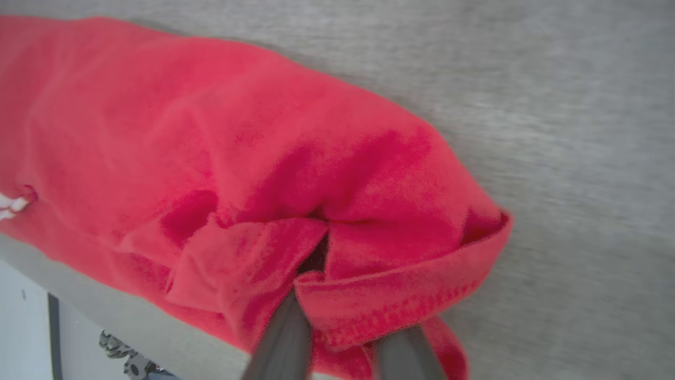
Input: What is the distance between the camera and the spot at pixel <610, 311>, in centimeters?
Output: About 7 centimeters.
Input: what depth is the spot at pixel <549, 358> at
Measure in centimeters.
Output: About 8 centimeters.
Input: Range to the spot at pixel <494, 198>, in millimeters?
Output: About 79 millimeters.
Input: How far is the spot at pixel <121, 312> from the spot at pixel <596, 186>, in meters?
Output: About 0.26 meters.
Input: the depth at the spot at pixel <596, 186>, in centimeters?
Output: About 7 centimeters.
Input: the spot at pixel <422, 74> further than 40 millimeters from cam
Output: Yes.
